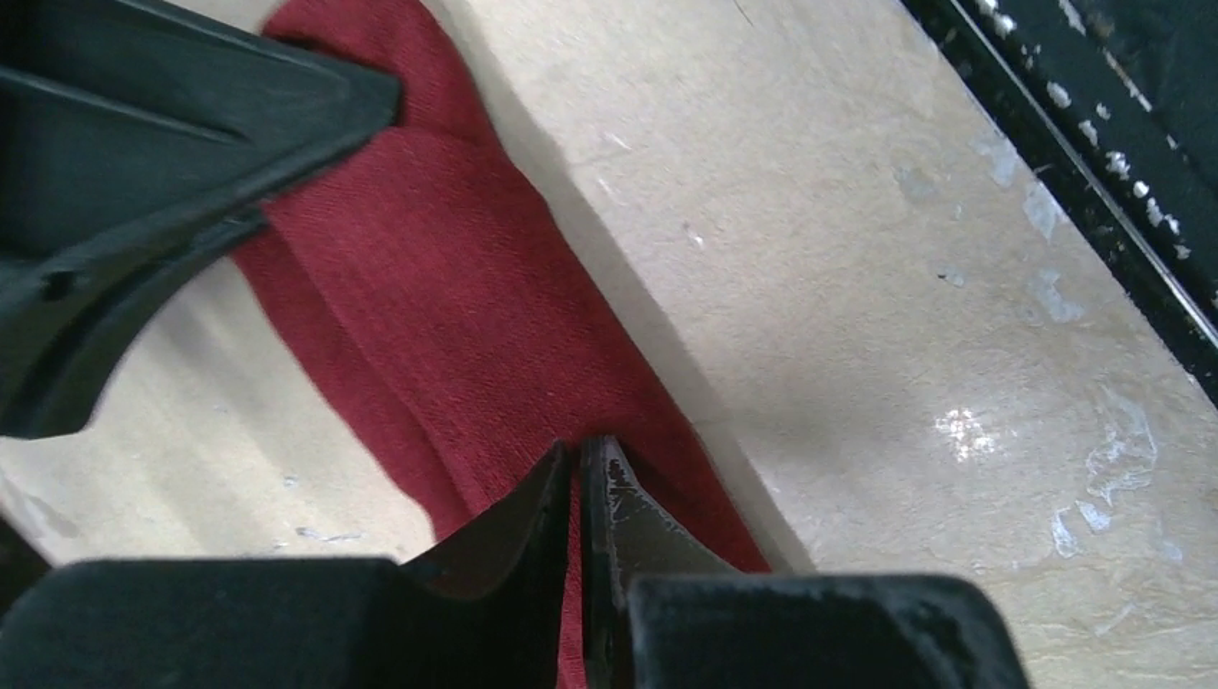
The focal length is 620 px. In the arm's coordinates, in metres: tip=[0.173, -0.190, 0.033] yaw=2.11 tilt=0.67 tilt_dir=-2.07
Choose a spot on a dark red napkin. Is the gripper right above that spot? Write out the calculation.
Dark red napkin: at (437, 309)
Where the gripper would land: (602, 439)
Error right in the picture ≈ -0.044 m
Error up in the picture ≈ 0.031 m
Picture right, in the arm's axes = (cos(yaw), sin(yaw)) = (cos(2.11), sin(2.11)) = (-0.513, 0.858)
Picture up, in the arm's axes = (-sin(yaw), cos(yaw)) = (-0.858, -0.513)
Move = error right × picture right + error up × picture up = -0.044 × (-0.513, 0.858) + 0.031 × (-0.858, -0.513) = (-0.004, -0.054) m
New position = tip + move = (0.173, -0.190) + (-0.004, -0.054) = (0.169, -0.244) m
Length of the move = √((-0.004)² + (-0.054)²) = 0.054 m
Lined up (within 0.02 m)? 0.054 ≥ 0.02, so no
